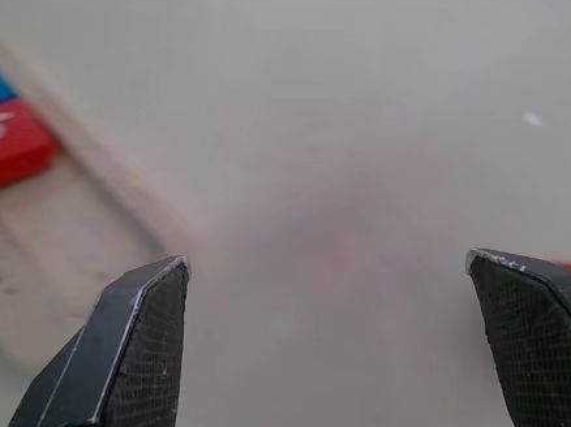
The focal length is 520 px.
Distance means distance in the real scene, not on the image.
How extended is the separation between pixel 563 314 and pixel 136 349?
0.059m

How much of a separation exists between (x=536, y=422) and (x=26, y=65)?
0.214 meters

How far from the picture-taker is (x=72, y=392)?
5.8cm

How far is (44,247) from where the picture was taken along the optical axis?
6.14 inches

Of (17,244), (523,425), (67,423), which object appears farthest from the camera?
(17,244)

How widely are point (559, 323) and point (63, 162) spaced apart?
16.1cm

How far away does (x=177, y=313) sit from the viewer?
90 mm

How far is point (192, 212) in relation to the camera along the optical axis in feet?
0.551

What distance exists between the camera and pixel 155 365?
0.242 feet

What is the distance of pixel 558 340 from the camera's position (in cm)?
7.1

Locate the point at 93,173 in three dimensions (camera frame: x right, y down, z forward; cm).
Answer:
(-6.6, -1.4, 17.6)

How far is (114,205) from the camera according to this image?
0.552 feet

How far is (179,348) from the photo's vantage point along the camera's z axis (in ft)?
0.292

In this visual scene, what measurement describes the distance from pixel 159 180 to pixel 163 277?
0.097 metres

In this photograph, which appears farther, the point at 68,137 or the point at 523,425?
the point at 68,137

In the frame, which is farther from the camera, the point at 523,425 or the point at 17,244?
the point at 17,244

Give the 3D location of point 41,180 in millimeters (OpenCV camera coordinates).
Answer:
(-84, -11, 173)

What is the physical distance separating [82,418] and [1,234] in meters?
0.124

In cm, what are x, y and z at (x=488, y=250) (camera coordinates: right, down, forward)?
(3.8, 0.7, 9.8)

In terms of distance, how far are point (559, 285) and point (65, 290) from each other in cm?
12.8

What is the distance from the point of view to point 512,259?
0.089 metres

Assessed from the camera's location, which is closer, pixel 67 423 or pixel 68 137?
pixel 67 423

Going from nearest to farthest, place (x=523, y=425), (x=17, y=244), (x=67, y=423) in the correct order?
(x=67, y=423) → (x=523, y=425) → (x=17, y=244)
